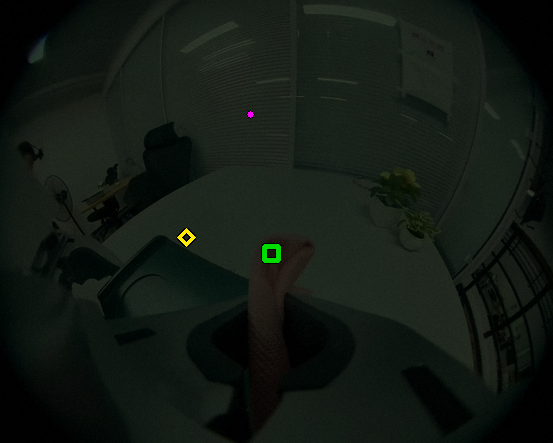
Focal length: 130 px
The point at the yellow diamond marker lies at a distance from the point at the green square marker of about 276 mm.
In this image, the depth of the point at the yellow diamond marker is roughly 265 mm.
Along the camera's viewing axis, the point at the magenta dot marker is 598 mm out.
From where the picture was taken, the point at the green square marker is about 81 mm away.
